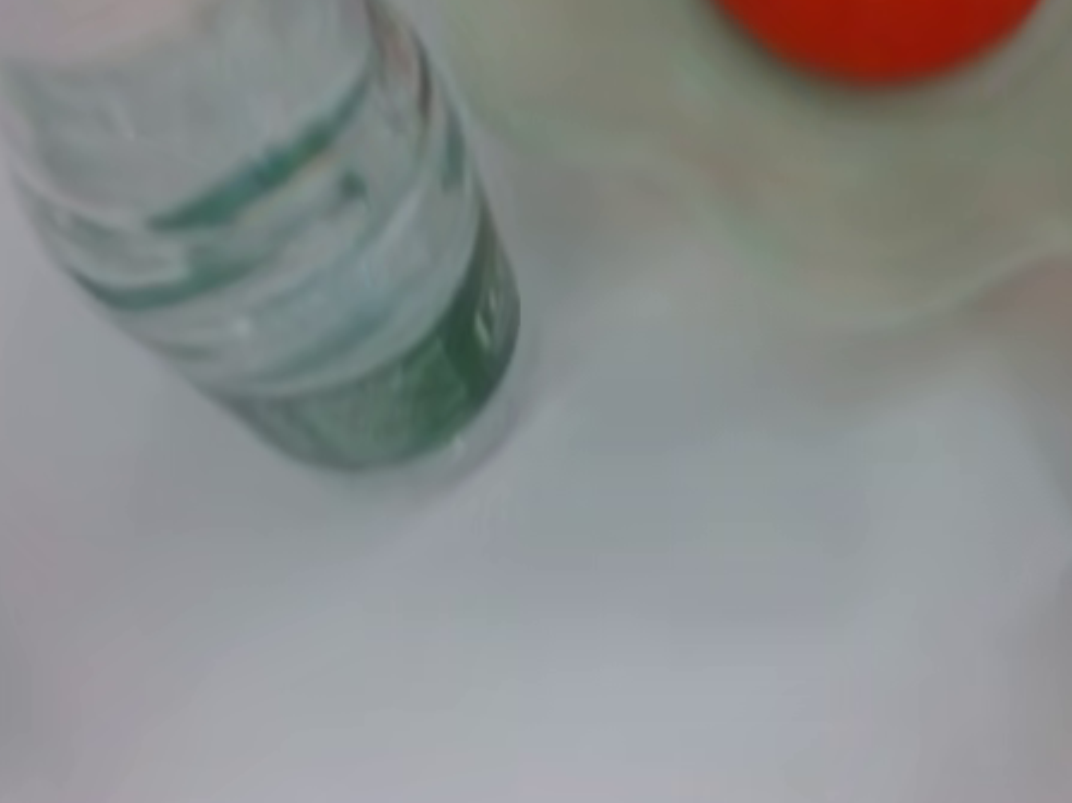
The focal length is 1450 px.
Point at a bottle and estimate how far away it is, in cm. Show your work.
Pixel: (243, 164)
Edges: (28, 207), (408, 28)
Apparent span = √((408 − 28)² + (207 − 28)²) = 420 px
Physical span ≈ 5.4 cm
Depth = focal length × physical span / apparent span = 1450 × 5.4 / 420 = 18.6 cm
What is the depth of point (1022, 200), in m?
0.32
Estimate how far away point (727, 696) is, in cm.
28.7
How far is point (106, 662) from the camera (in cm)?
29.0
